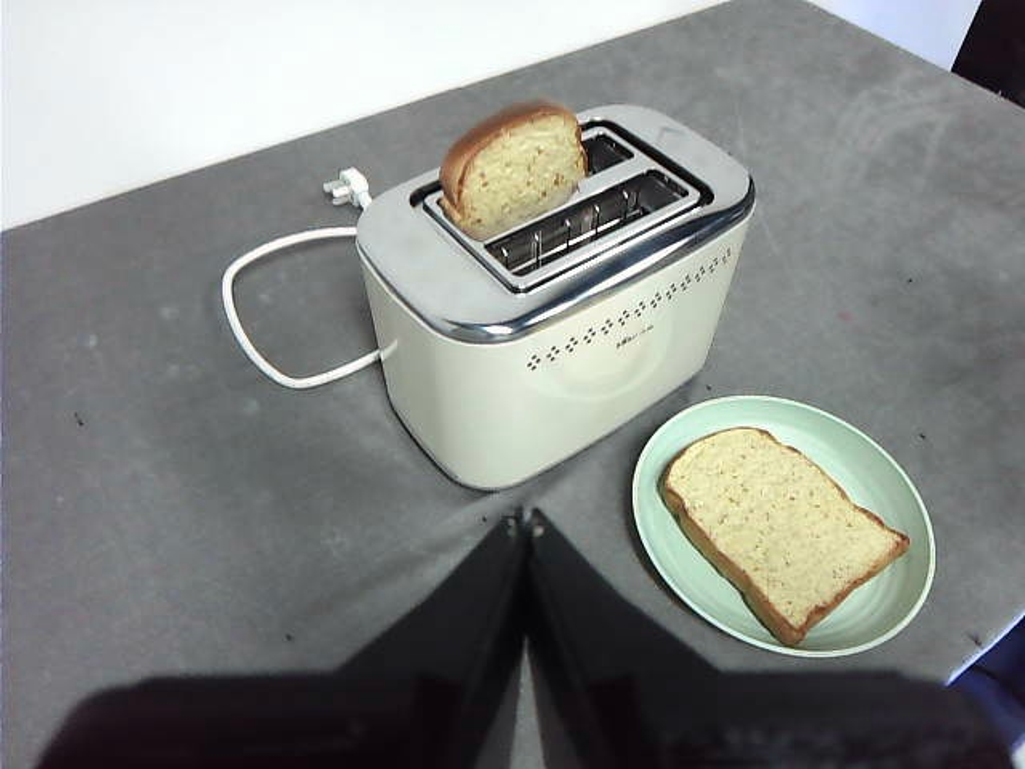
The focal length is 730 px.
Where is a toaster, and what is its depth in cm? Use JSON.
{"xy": [529, 340], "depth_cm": 40.0}
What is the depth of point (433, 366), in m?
0.43
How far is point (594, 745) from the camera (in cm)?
7.3
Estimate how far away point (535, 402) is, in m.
0.45
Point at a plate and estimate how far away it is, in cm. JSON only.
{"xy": [888, 601], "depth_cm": 47.7}
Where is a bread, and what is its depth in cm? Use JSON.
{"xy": [756, 505], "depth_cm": 50.2}
